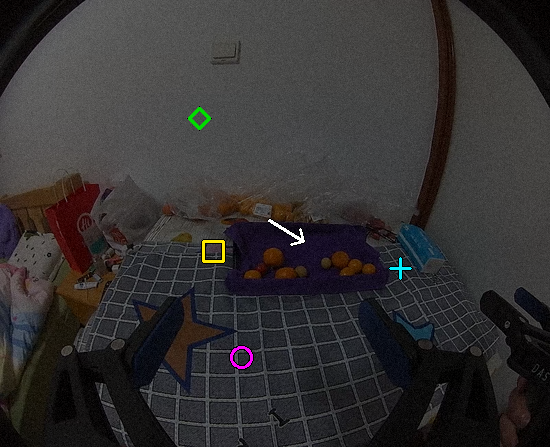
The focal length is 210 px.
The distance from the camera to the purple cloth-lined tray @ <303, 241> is 55 centimeters.
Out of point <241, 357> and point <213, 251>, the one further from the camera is point <213, 251>.
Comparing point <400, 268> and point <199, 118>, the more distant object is point <199, 118>.
